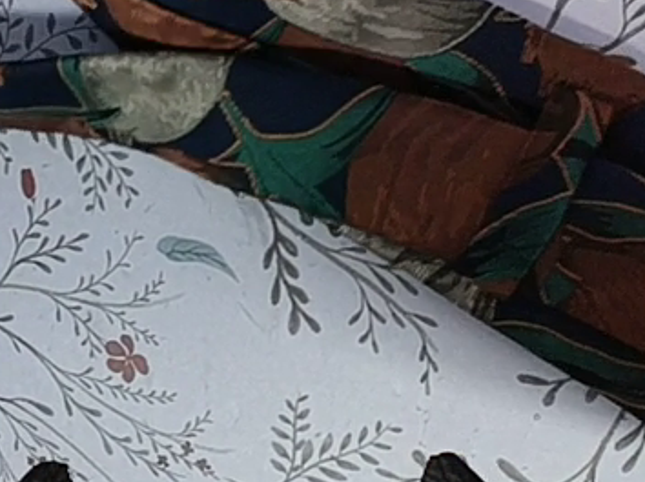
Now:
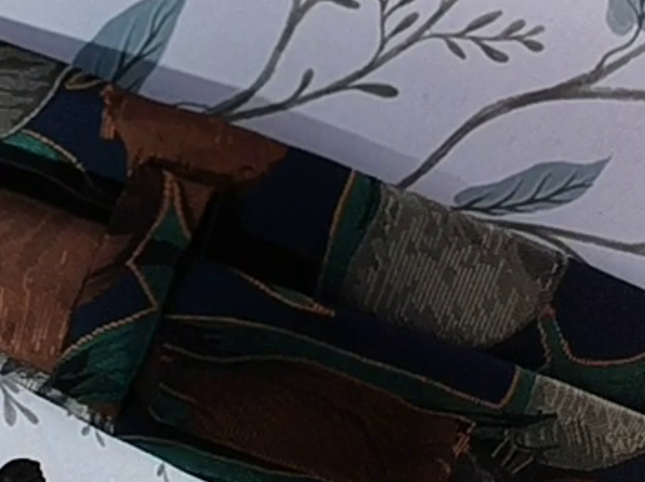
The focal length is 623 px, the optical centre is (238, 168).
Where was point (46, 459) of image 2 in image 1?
[320, 367]
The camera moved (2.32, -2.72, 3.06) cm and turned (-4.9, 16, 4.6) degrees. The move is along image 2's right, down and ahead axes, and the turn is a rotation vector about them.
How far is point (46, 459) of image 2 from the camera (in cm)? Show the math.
Match in image 1: (320, 367)
Lens distortion: too large to triangulate
Depth ≈ 12.1 cm
